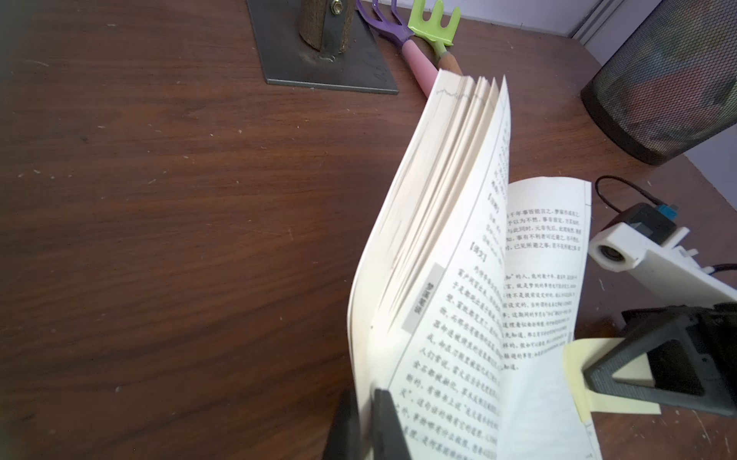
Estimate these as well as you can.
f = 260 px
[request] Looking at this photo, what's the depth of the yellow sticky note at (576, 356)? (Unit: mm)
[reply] 204 millimeters.
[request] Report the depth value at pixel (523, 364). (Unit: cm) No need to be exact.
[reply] 18 centimeters.
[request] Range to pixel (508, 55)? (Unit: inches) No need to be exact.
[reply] 17 inches.
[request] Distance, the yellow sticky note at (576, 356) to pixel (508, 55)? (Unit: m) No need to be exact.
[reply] 0.45 meters.
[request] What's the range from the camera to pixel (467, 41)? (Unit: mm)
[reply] 410 millimeters.
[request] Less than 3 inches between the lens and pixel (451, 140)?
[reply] No.
